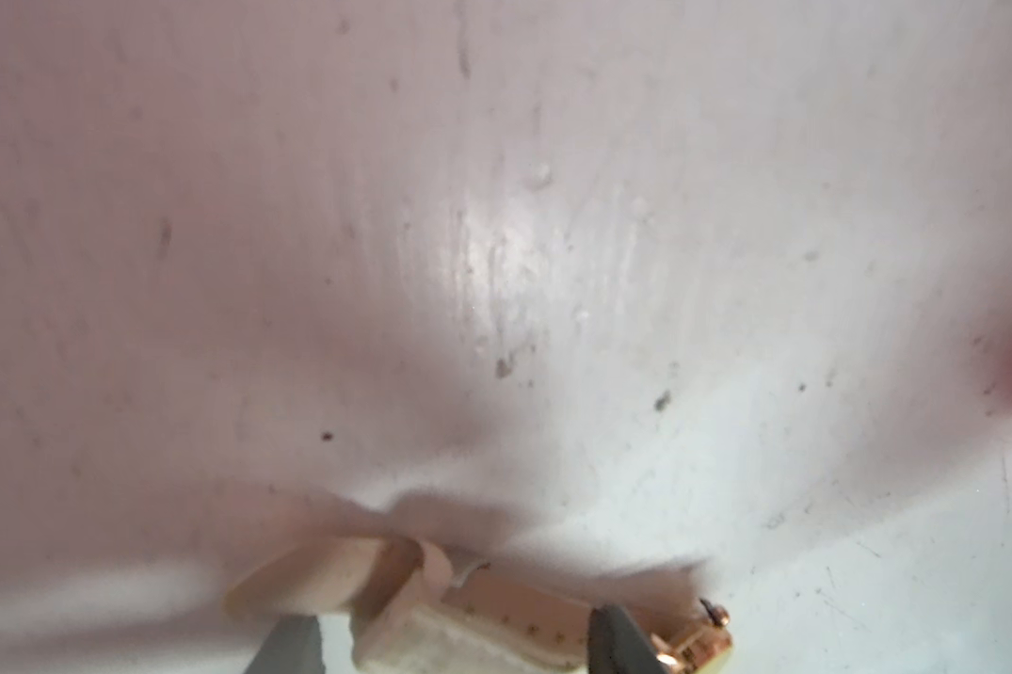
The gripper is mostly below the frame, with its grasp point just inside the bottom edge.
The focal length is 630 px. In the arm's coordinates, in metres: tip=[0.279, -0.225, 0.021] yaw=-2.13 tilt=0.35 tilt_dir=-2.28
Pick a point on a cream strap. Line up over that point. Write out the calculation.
Cream strap: pixel (461, 642)
Going straight down, the gripper lands at: (450, 640)
Error right in the picture ~ 0.001 m
Error up in the picture ~ 0.003 m
Picture right, in the arm's axes = (cos(yaw), sin(yaw)) = (cos(-2.13), sin(-2.13)) = (-0.531, -0.848)
Picture up, in the arm's axes = (-sin(yaw), cos(yaw)) = (0.848, -0.531)
Move = error right * picture right + error up * picture up = 0.001 * (-0.531, -0.848) + 0.003 * (0.848, -0.531) = (0.002, -0.002) m
Target = tip + move = (0.279, -0.225) + (0.002, -0.002) = (0.281, -0.227) m
Distance to move = sqrt(0.002**2 + (-0.002)**2) = 0.003 m
Already lined up (within 0.02 m)? 0.003 < 0.02, so yes
